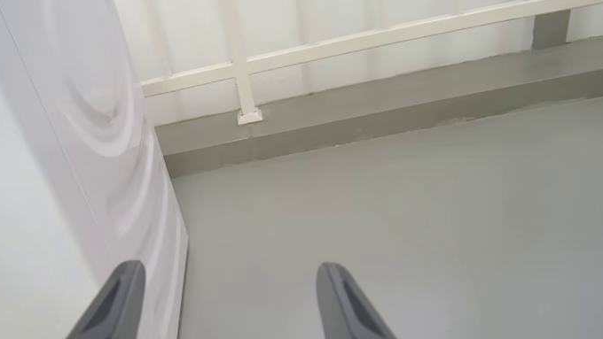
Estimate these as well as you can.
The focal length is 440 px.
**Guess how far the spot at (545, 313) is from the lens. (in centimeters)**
67.9 cm

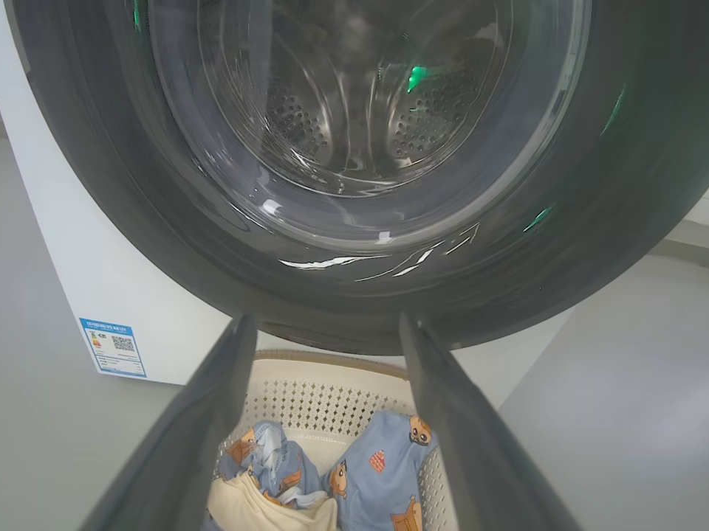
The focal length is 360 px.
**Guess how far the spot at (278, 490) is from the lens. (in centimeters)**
36.8 cm

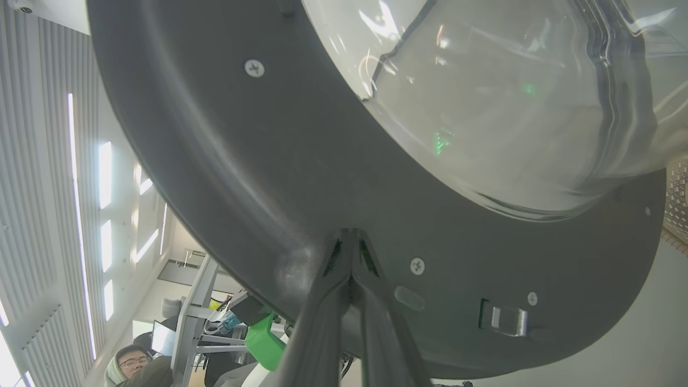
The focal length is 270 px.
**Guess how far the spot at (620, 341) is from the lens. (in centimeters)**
41.3 cm

